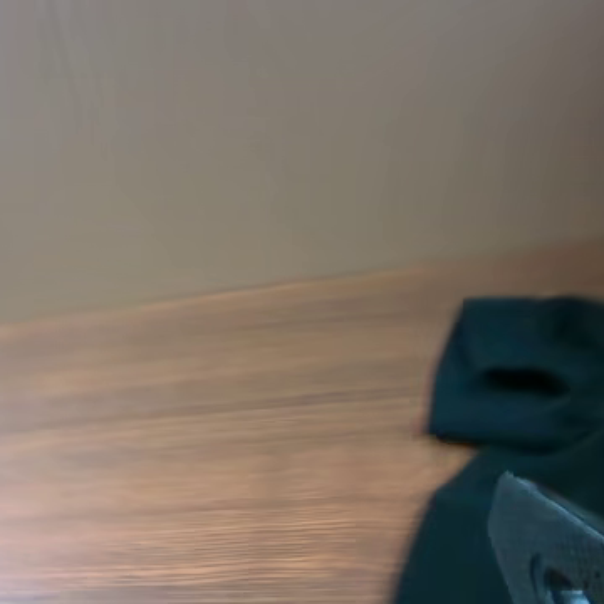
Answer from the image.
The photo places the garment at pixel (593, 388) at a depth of 14.3 inches.
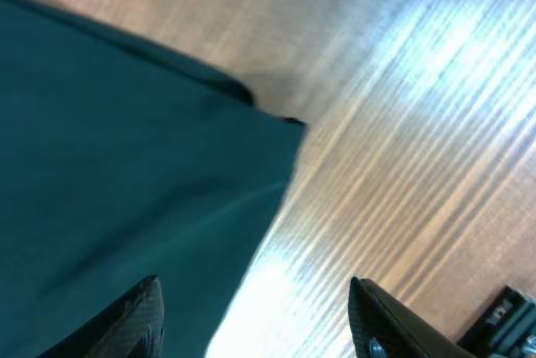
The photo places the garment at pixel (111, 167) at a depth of 7.4 inches.
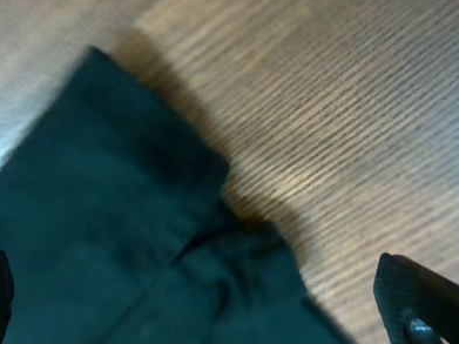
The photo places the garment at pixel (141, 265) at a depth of 6.1 inches.
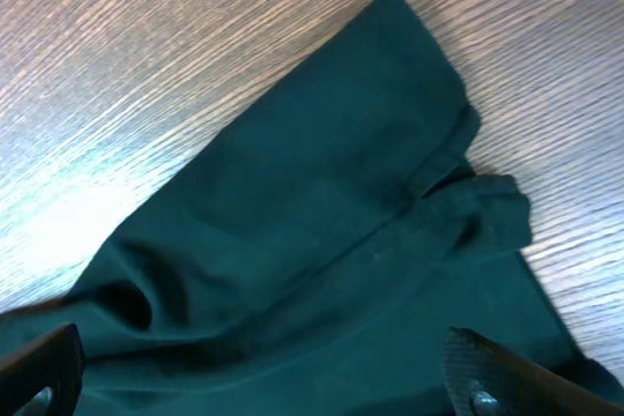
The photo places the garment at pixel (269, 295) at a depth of 7.6 inches.
